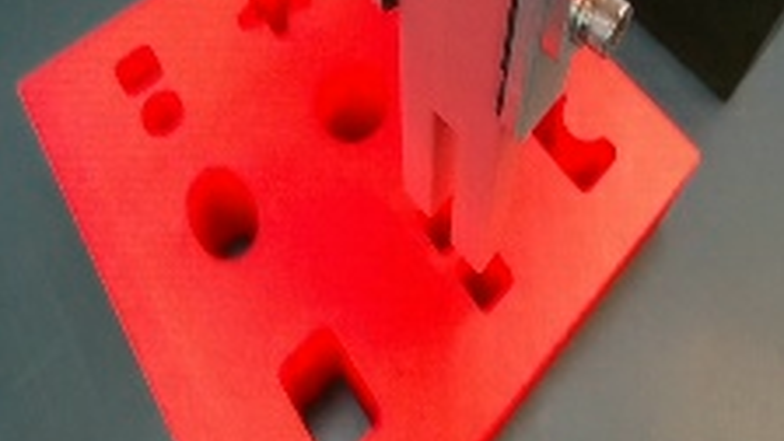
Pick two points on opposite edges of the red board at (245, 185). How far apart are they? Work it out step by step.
True size: about 24.2 cm
Endpoints: (68, 49), (520, 397)
Size in the image = sqrt((520 - 68)^2 + (397 - 49)^2) = 570 px
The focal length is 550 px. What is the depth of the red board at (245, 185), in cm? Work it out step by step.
Depth = focal length * true size / size in the image = 550 * 24.2 / 570 = 23.4 cm
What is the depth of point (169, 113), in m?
0.262
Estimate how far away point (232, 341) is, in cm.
20.9
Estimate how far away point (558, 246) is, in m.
0.232
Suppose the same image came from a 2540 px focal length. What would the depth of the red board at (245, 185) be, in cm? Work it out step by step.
Depth = focal length * true size / size in the image = 2540 * 24.2 / 570 = 107.8 cm
